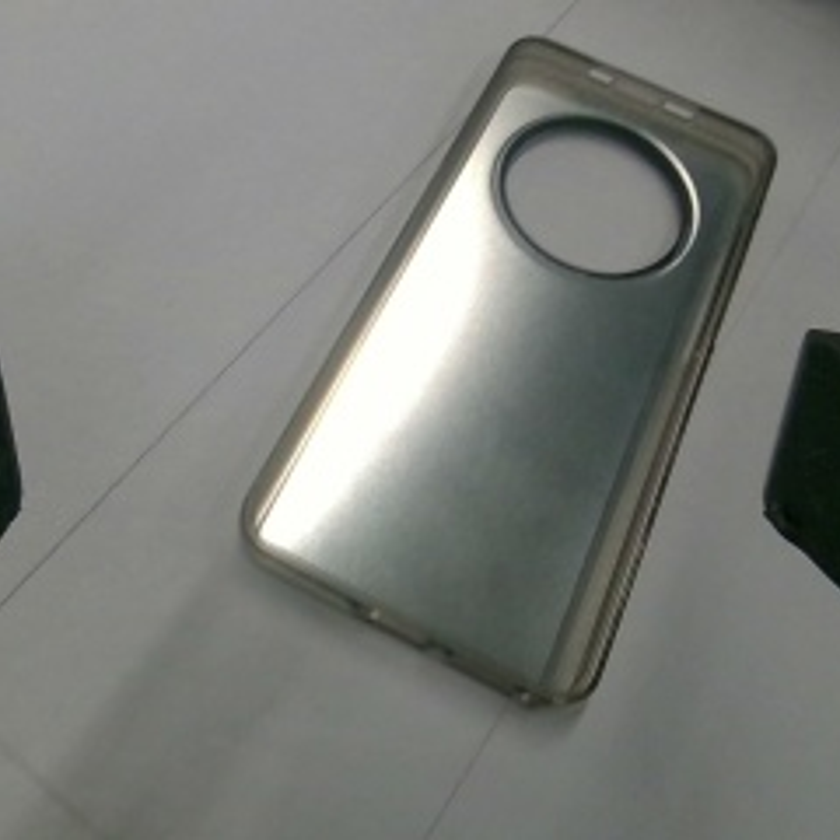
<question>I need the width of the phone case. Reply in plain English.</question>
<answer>Measured across, the phone case comes to 8.3 cm.</answer>
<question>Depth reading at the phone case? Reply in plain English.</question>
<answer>The phone case lies at roughly 18.4 cm from the camera.</answer>
